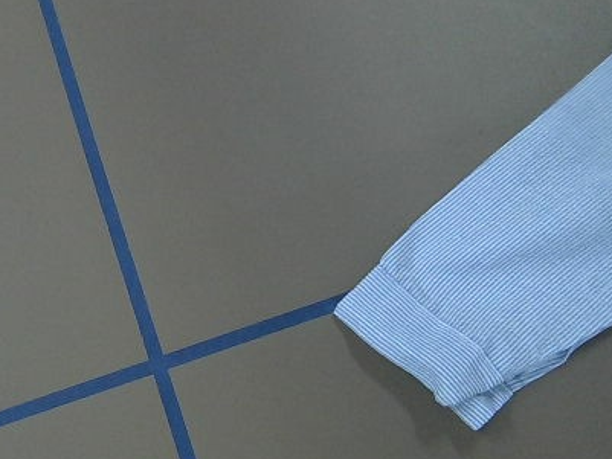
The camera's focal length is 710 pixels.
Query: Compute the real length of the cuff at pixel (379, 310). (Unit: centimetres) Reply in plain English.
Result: Around 11.4 centimeters long.
